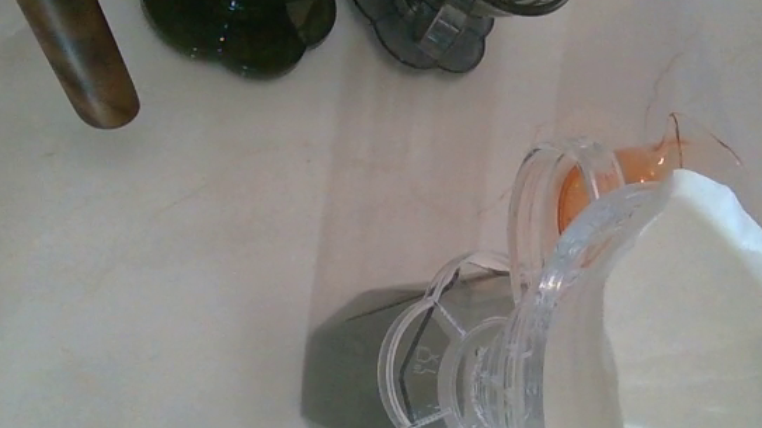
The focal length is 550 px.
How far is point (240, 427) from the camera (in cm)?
24.0
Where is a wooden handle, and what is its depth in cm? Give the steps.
Location: (59, 4)
Edges: (45, 54), (105, 24)
Size in pixels = √((105 - 45)² + (54 - 24)²) = 67 px
Real size ≈ 2.1 cm
Depth = focal length × real size / size in pixels = 550 × 2.1 / 67 = 17.2 cm
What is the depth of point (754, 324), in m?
0.159
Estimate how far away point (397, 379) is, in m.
0.176
